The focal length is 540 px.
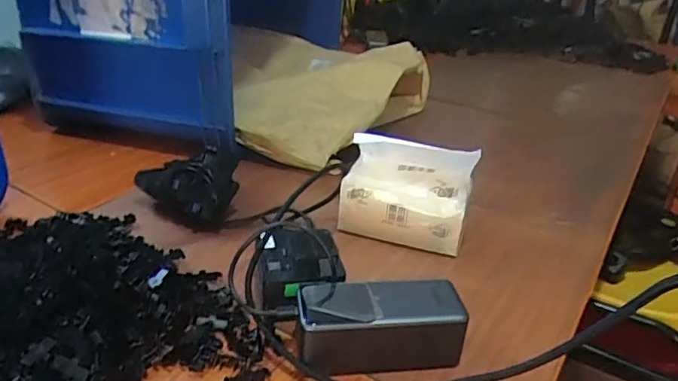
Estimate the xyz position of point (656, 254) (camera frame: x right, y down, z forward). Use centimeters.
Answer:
(57.4, 11.5, 97.7)

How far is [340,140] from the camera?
73.2cm

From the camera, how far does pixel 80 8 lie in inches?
28.32

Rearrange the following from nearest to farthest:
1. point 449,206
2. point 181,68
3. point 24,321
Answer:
point 24,321, point 449,206, point 181,68

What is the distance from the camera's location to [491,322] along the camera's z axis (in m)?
0.494

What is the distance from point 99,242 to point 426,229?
31.7 centimetres

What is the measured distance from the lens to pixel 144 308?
0.438m

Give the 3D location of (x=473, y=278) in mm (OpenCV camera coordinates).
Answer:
(134, 87, 539)

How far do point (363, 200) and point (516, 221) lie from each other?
21.4 cm

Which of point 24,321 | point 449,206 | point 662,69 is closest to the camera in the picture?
point 24,321

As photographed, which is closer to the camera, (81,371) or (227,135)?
(81,371)

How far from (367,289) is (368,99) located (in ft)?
1.417

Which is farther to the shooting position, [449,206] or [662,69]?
[662,69]

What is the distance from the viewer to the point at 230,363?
420mm

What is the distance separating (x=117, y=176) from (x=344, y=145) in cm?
29.3

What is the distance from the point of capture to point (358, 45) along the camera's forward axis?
4.694 ft

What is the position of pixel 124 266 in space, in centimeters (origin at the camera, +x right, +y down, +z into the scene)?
(-18.3, 6.5, 46.1)

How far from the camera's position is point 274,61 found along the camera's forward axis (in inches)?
41.84

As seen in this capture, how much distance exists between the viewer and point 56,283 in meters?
0.426

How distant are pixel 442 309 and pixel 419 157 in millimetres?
214

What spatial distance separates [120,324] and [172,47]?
394mm

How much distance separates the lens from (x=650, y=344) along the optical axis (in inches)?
31.50

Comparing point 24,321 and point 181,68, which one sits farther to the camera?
point 181,68
